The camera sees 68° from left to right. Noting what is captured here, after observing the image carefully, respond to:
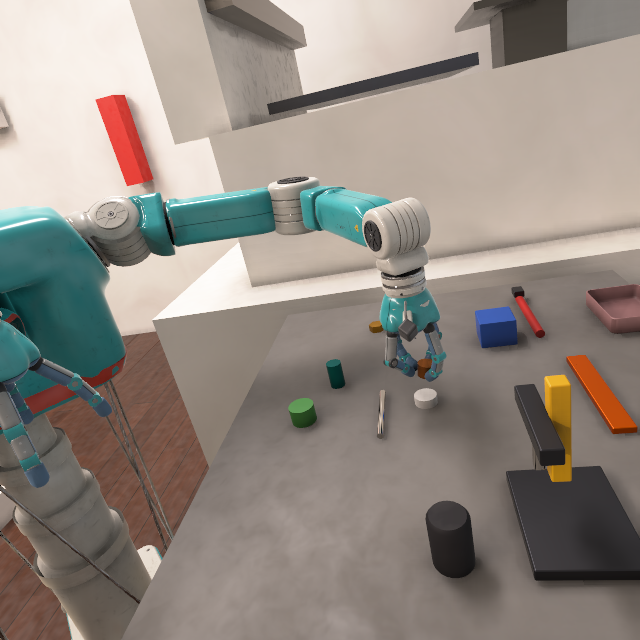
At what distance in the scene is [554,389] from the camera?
410mm

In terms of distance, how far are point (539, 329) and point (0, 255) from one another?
0.847m

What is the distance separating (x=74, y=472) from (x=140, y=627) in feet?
1.616

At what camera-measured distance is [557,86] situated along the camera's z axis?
1.053 meters

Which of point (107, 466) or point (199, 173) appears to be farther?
point (199, 173)

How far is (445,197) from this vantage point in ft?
3.900

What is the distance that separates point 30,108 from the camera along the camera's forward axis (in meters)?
2.968

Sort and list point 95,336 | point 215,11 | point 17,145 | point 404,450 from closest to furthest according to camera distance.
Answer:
point 404,450 → point 95,336 → point 215,11 → point 17,145

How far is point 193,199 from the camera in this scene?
0.828 meters

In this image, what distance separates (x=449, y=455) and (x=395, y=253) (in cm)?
26.8

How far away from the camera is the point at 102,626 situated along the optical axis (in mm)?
938

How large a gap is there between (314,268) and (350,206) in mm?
664

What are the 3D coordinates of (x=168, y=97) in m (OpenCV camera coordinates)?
(-0.397, -0.583, 1.236)

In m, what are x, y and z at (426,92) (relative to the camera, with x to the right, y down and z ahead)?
(0.248, -0.529, 1.097)

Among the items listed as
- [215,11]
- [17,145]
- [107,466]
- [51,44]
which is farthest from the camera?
[17,145]

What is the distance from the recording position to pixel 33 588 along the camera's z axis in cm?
153.9

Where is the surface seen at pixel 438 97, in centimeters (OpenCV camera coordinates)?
(27.6, -51.8, 109.7)

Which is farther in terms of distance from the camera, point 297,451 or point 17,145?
point 17,145

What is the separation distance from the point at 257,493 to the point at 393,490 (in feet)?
0.584

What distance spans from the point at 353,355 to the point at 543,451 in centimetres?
53.1

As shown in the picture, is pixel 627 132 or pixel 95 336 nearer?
pixel 95 336

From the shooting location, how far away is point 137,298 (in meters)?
3.438

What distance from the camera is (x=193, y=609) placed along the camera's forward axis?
19.00 inches
